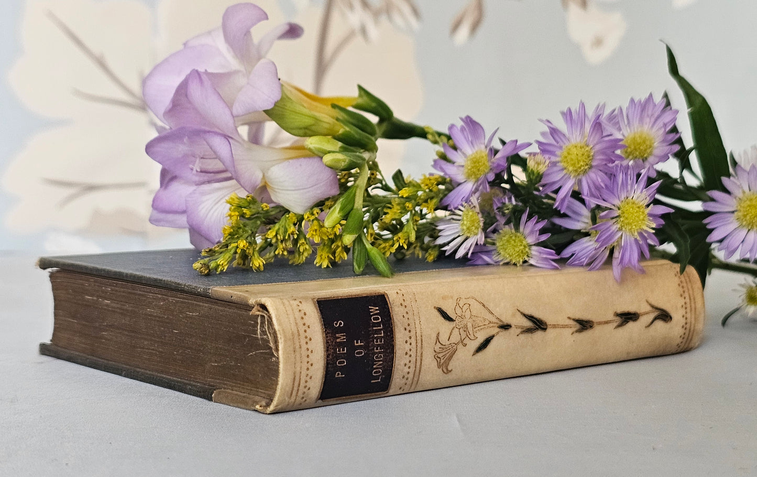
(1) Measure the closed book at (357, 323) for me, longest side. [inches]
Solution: That's around 7.3 inches.
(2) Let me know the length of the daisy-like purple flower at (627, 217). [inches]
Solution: About 1.4 inches.
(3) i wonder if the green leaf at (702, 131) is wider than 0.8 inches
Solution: no
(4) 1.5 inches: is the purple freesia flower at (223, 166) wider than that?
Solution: yes
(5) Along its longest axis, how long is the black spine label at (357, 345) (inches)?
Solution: About 1.0 inches, I think.
